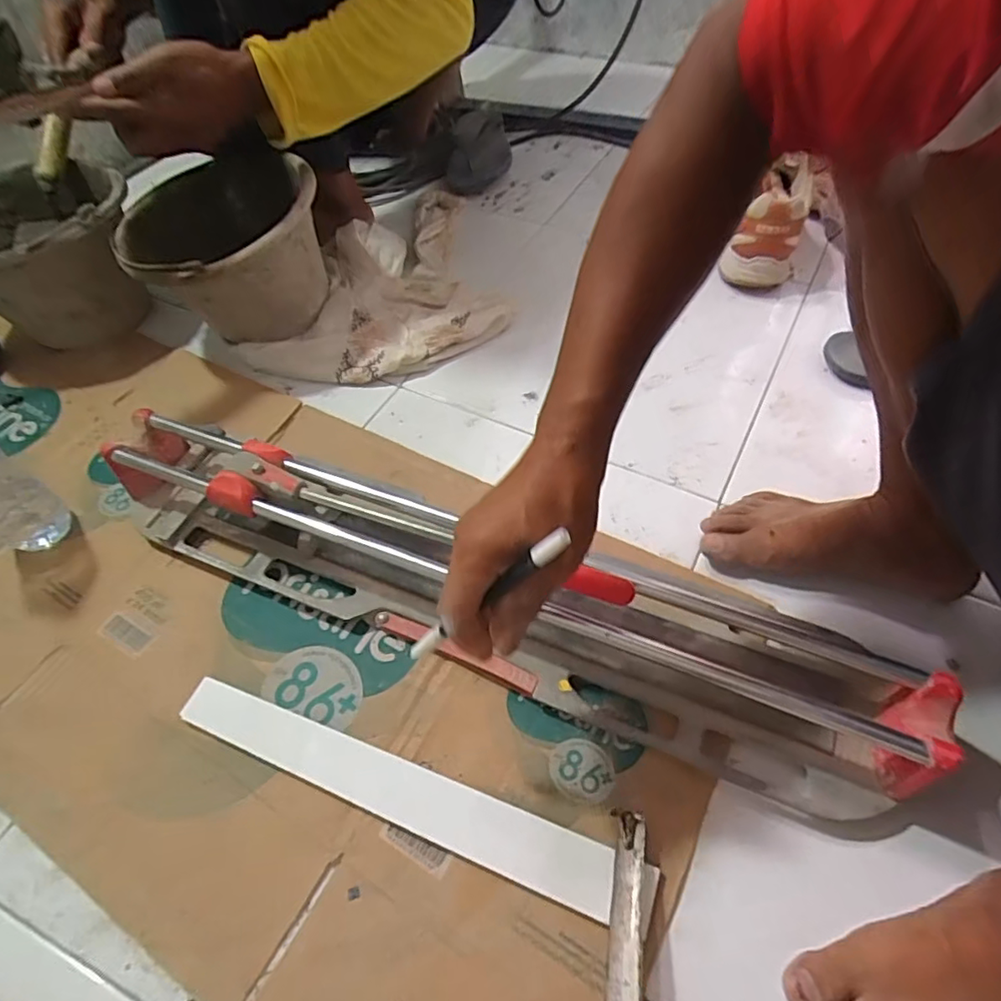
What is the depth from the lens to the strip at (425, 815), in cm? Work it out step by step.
Edge pixels: (190, 695), (611, 887)
Actual size parallel to the image plane ≈ 36.0 cm
Size in pixels = √((611 − 190)² + (887 − 695)²) = 463 px
Focal length ≈ 580 px
Depth = focal length × actual size / size in pixels = 580 × 36.0 / 463 = 45.1 cm
